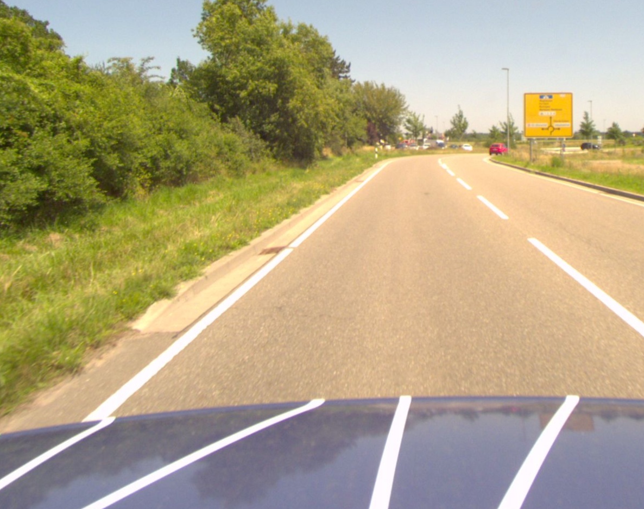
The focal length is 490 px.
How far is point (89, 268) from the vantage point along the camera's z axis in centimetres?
683

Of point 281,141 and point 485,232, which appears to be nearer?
point 485,232

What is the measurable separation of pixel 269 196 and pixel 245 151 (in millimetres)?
6332

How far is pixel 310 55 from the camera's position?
29.2 m

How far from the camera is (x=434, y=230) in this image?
9.29 metres

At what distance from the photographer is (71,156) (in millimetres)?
9325

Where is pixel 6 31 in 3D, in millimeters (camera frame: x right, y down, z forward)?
(-5666, -4097, 9459)

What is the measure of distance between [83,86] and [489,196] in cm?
1093

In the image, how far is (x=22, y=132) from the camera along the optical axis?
8.72m

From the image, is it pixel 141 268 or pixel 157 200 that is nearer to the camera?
pixel 141 268

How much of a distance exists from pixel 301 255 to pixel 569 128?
28560 mm

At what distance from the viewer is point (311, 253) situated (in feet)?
25.8

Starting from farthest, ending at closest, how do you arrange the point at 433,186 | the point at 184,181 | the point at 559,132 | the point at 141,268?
1. the point at 559,132
2. the point at 433,186
3. the point at 184,181
4. the point at 141,268

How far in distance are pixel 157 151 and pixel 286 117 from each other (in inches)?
588

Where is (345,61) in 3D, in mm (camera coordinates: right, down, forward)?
(2856, -23940, 59181)

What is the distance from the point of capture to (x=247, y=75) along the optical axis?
2559 cm

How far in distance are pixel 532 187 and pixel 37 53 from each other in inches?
588

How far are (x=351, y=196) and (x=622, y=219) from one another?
777 centimetres

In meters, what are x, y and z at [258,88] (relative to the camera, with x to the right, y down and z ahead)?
(-3.45, -9.21, 27.31)

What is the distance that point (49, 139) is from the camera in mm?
9411

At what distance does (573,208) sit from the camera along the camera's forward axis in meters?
11.4

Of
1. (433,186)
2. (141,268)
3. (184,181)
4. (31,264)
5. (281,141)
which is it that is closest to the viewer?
(141,268)

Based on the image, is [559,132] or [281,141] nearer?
[281,141]
